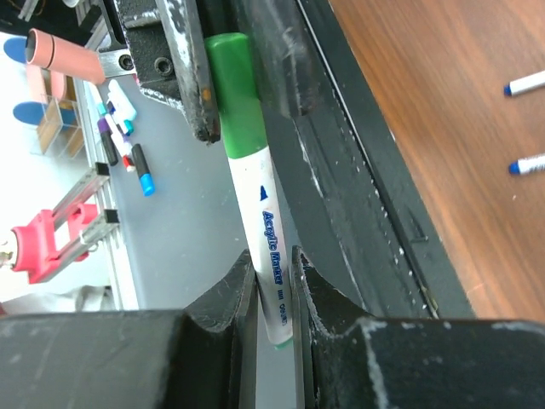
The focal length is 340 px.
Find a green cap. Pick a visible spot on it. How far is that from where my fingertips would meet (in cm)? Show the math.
Where the fingertips would meet: at (276, 250), depth ≈ 14.9 cm
Green cap: at (230, 57), depth ≈ 7.8 cm
Ahead = object depth − fingertip depth = 7.8 − 14.9 = -7.1 cm
Right of the fingertips ≈ -1.0 cm
Down from the fingertips ≈ -5.3 cm
Total distance = √(ahead² + right² + down²) = √((-7.1)² + (-1.0)² + (-5.3)²) = 8.9 cm
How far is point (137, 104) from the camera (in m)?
0.64
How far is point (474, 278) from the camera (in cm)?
30.3
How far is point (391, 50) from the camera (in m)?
0.35
